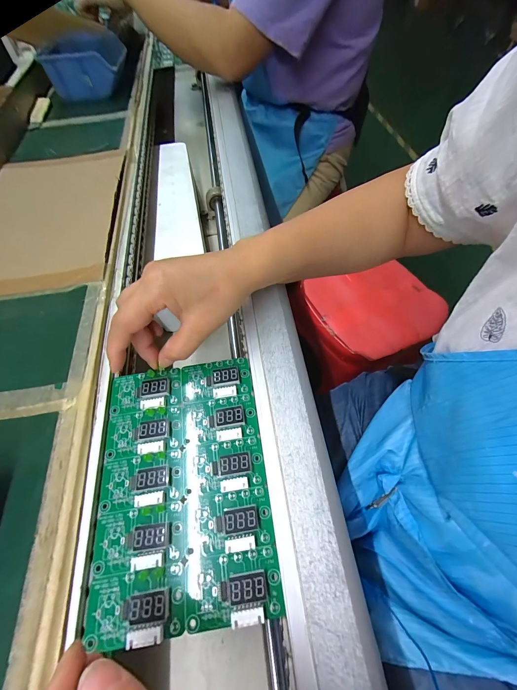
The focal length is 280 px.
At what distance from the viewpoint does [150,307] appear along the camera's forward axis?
8.32 inches

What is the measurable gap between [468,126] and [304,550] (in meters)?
0.314

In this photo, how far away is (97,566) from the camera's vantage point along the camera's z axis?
19.1cm

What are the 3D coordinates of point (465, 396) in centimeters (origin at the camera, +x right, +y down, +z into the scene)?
(15.9, 3.9, 21.7)

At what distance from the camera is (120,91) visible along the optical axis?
0.560 m

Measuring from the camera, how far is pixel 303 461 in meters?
0.208

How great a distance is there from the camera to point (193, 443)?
22.8 centimetres

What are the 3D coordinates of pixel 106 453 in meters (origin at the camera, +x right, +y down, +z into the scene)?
(-0.122, 0.088, 0.227)

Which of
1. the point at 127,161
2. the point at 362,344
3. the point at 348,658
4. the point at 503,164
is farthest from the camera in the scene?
the point at 362,344

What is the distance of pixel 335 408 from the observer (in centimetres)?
40.7

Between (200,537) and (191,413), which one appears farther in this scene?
(191,413)

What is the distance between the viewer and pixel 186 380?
257mm

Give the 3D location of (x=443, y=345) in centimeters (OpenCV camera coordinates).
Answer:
(17.2, 0.1, 26.2)

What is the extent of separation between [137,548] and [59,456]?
0.089 m

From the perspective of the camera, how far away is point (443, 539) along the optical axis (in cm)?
26.3

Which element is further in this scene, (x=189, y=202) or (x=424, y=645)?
(x=189, y=202)

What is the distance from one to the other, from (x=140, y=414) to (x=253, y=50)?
734 millimetres

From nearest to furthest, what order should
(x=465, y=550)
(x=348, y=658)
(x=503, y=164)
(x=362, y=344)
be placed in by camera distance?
(x=348, y=658)
(x=503, y=164)
(x=465, y=550)
(x=362, y=344)

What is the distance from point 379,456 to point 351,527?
107mm

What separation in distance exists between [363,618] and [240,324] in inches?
9.23

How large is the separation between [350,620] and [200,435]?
14.9 centimetres

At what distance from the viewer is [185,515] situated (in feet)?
0.670
